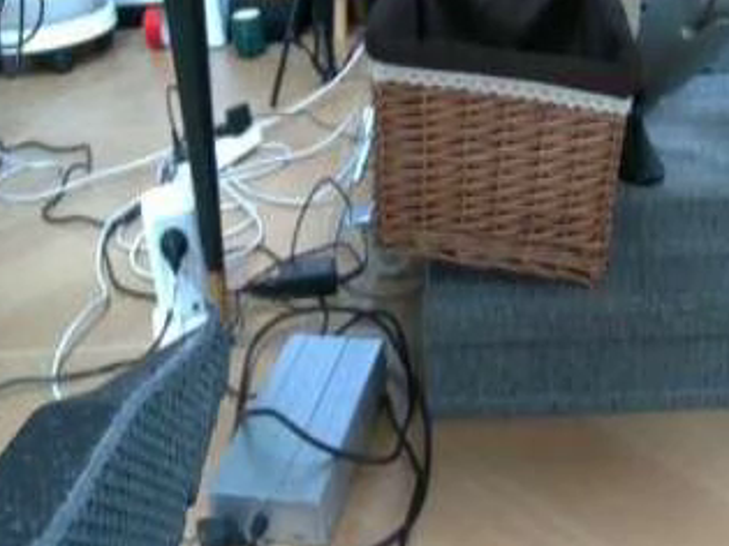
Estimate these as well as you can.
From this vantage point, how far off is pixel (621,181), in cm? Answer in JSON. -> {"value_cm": 112.6}
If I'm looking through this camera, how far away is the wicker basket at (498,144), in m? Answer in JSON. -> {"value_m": 0.875}
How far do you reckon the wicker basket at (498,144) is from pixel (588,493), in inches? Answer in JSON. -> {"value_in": 12.7}
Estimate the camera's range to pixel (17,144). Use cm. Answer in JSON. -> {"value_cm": 192.5}
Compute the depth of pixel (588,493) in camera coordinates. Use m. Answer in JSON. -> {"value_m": 0.819}
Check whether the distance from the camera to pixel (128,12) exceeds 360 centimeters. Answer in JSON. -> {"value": false}
